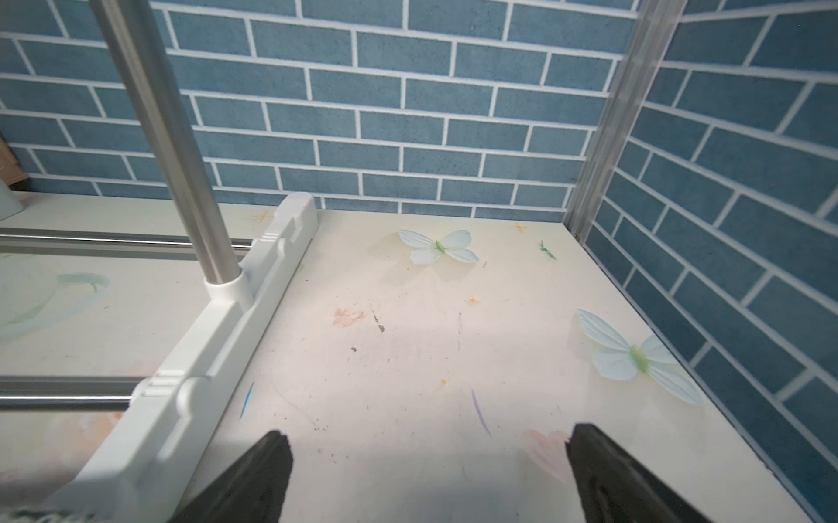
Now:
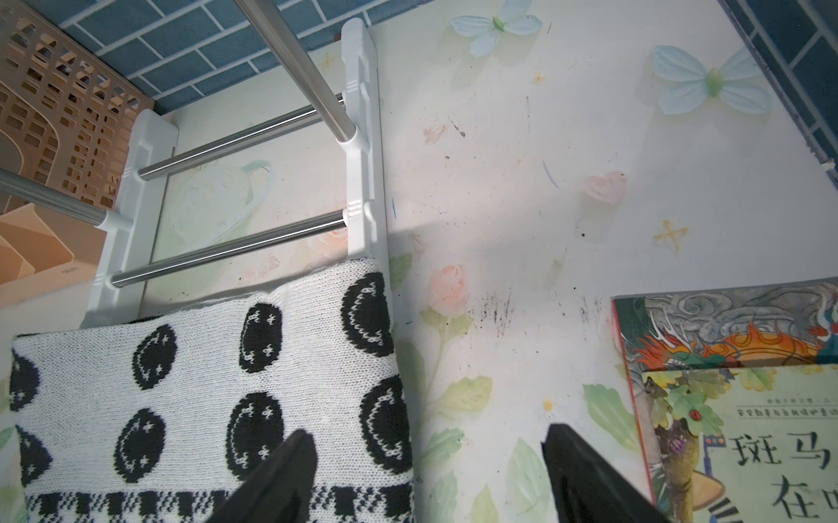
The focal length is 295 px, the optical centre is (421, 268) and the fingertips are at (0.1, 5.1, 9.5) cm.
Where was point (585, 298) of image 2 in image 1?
out of view
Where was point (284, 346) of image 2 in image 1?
out of view
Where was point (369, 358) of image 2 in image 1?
out of view
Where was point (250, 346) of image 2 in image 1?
out of view
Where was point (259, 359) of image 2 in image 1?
out of view
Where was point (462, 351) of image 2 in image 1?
out of view
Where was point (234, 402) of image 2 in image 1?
out of view
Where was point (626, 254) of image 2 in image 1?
out of view
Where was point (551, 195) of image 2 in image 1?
[481, 445]
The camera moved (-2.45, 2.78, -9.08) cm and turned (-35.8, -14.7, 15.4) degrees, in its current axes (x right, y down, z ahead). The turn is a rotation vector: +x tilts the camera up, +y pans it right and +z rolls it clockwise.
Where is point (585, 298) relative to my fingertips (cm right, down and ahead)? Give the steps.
Same point in image 1: out of view, so can't triangulate
Estimated depth ≈ 26.2 cm
Right of the camera ≈ 14.6 cm
Down from the camera ≈ 2.4 cm
Offset = (right, down, depth) − fingertips = (14.6, 2.4, 26.2) − (0.1, 5.1, 9.5) = (14.5, -2.7, 16.7) cm
Between the fingers? no
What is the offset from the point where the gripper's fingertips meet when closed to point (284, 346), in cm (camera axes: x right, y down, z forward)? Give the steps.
Same point in image 1: out of view, so can't triangulate
Estimated depth ≈ 26.8 cm
Right of the camera ≈ -12.5 cm
Down from the camera ≈ 6.6 cm
Offset = (right, down, depth) − fingertips = (-12.5, 6.6, 26.8) − (0.1, 5.1, 9.5) = (-12.6, 1.5, 17.3) cm
Between the fingers? no
